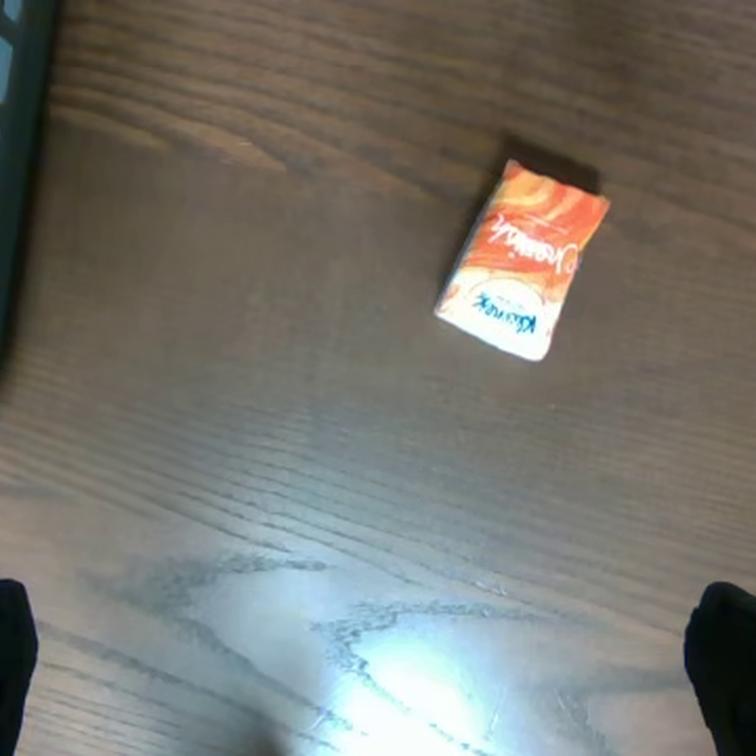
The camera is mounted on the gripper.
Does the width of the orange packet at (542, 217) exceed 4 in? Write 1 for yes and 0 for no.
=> 0
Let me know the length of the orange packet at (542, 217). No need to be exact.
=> 7 cm.
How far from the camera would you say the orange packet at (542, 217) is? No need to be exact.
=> 28 cm.
